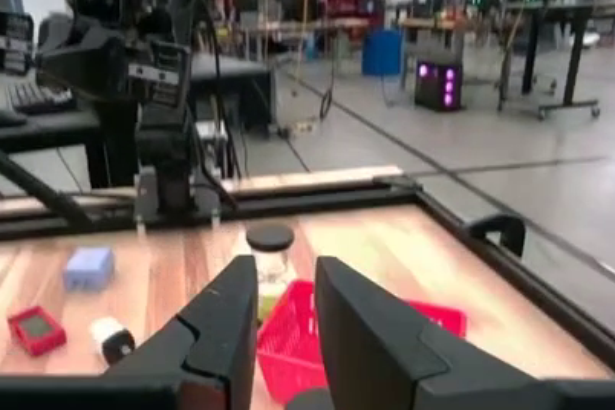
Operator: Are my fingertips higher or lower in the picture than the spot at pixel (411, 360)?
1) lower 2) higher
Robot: 2
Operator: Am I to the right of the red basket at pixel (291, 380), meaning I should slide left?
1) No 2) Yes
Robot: 1
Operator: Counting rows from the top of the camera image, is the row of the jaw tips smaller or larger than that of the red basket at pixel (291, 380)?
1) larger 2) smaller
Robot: 2
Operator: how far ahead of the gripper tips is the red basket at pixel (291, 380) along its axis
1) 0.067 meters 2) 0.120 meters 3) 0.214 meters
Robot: 3
